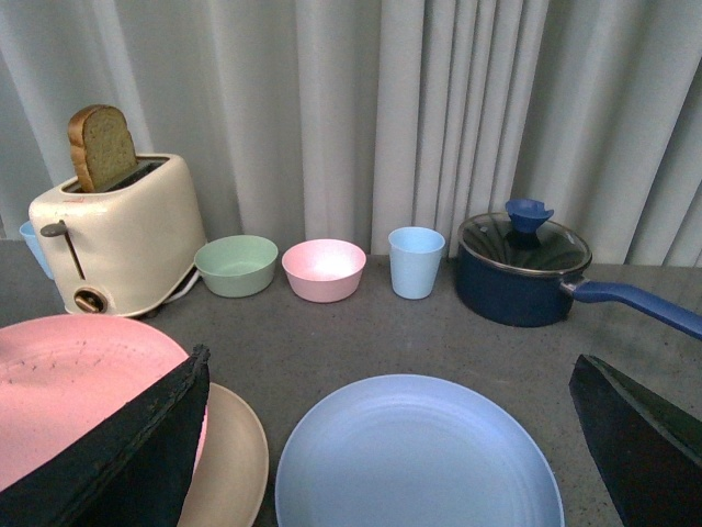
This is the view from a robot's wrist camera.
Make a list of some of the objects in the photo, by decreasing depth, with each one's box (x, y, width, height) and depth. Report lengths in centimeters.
- green bowl: [194, 235, 85, 63], 64.9 cm
- pink bowl: [282, 239, 84, 64], 64.1 cm
- gray curtain: [0, 0, 702, 267], 62.3 cm
- light blue cup: [20, 221, 34, 59], 56.7 cm
- light blue cup: [388, 226, 57, 74], 54.5 cm
- bread slice: [68, 104, 69, 88], 51.9 cm
- dark blue saucepan: [457, 200, 245, 139], 50.6 cm
- cream toaster: [30, 154, 176, 162], 48.4 cm
- light blue plate: [275, 374, 290, 153], 38.4 cm
- beige plate: [178, 383, 91, 144], 34.6 cm

